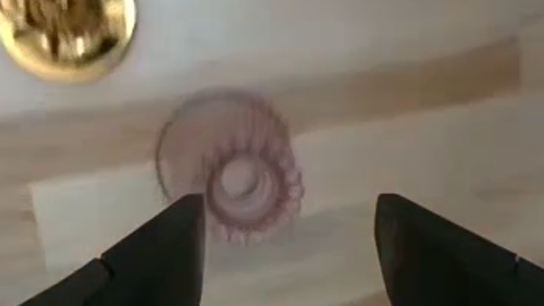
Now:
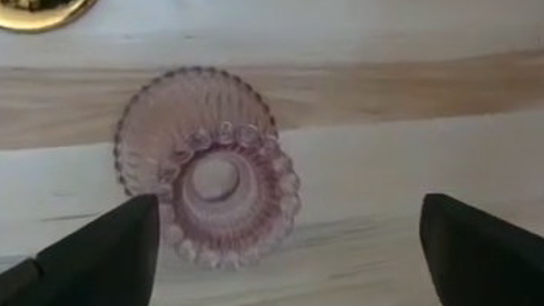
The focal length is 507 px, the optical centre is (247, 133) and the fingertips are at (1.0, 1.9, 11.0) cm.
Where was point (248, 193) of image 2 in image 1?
[265, 187]
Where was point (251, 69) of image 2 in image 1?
[264, 85]
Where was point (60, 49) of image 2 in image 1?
[104, 91]
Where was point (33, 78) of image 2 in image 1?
[85, 117]
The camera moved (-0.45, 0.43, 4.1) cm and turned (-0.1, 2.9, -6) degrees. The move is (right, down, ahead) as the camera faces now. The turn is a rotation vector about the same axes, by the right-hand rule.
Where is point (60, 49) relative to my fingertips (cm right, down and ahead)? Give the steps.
Match in image 1: (104, 91)
Lens distortion: small
Without the rotation = (104, 91) rotated by (0.1, -2.9, 6) degrees = (81, 73)
Shift in y = 73 - 49 = 24 px
Pixels from centre = 73 - 133 = -60 px
Depth = (focal length · move down - pixels from centre · move ahead) / shift = (507 · 0.43 - (-60) · 4.1) / 24 = (218.01 - (-246)) / 24 = 464.01 / 24 = 19.3 cm
Right of the camera = (x - centre x) · depth / focal length = (60 - 247) · 19.3 / 507 = -7.1 cm
Down from the camera = (y - centre y) · depth / focal length = (49 - 133) · 19.3 / 507 = -3.2 cm
Offset = (right, down, depth) - fingertips = (-7.1, -3.2, 19.3) - (1.0, 1.9, 11.0) = (-8.1, -5.1, 8.3) cm
Between the fingers? no
